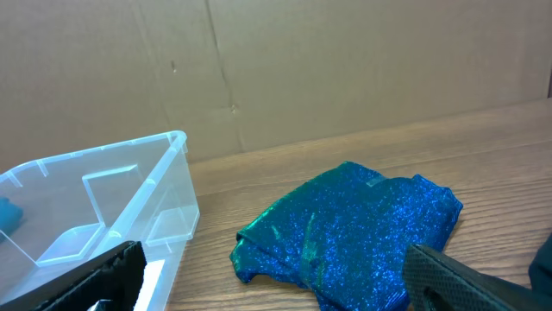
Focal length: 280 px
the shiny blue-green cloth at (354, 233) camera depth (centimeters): 30
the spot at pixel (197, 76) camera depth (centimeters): 59
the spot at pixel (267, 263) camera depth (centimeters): 30
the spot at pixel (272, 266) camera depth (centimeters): 30
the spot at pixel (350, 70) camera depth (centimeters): 59
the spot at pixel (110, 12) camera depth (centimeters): 54
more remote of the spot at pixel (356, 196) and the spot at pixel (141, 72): spot at pixel (141, 72)
